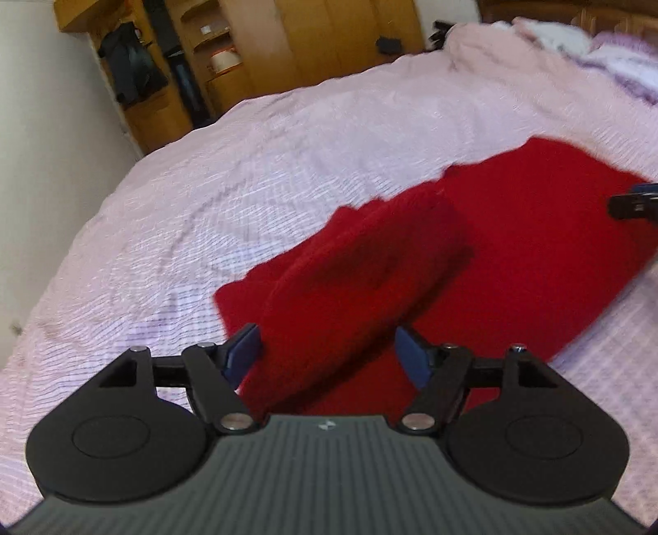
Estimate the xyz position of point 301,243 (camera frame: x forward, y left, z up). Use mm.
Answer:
(340, 29, 22)

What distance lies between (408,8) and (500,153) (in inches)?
107.15

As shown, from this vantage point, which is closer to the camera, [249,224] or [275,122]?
[249,224]

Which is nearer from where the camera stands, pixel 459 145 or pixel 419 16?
pixel 459 145

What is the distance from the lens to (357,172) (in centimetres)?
44.1

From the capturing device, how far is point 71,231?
168.5 cm

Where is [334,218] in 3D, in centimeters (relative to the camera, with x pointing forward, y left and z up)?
(35.6, -0.7, 5.2)

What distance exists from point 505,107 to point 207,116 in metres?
2.909

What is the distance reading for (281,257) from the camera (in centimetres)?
32.1

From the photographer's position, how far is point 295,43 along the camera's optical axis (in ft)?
6.937

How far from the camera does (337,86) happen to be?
101.9 cm

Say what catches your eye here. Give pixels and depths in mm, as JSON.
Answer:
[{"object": "red knitted garment", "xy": [534, 255], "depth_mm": 209}, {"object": "pink checked bedsheet", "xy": [287, 172], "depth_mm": 514}]

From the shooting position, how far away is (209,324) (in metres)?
0.278

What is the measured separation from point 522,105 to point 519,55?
1.774 feet

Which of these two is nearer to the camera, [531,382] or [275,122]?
[531,382]

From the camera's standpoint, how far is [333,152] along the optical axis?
20.94 inches

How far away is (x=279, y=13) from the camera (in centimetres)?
191.9

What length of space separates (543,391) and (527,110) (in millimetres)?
608
